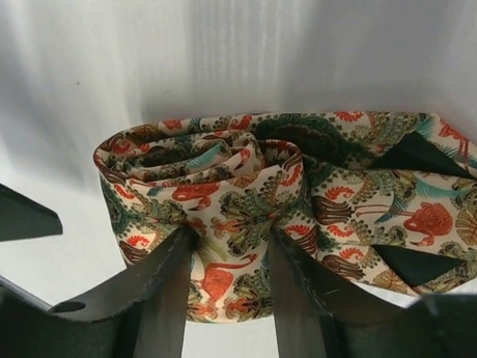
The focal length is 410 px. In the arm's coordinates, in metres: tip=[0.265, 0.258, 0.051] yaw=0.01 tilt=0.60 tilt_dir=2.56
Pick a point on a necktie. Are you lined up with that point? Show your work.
Necktie: pixel (387, 196)
Going straight down, the gripper lands at: (228, 225)
Offset right in the image ≈ 0.049 m
Offset up in the image ≈ 0.013 m
Image right, in the arm's axes = (cos(yaw), sin(yaw)) = (cos(0.01), sin(0.01)) = (1.000, 0.010)
Image up, in the arm's axes = (-sin(yaw), cos(yaw)) = (-0.010, 1.000)
Move = offset right * image right + offset up * image up = 0.049 * (1.000, 0.010) + 0.013 * (-0.010, 1.000) = (0.049, 0.013) m
Target = tip + move = (0.265, 0.258) + (0.049, 0.013) = (0.314, 0.271) m
Length of the move = sqrt(0.049^2 + 0.013^2) = 0.051 m
Lined up (within 0.02 m)? 0.051 >= 0.02, so no
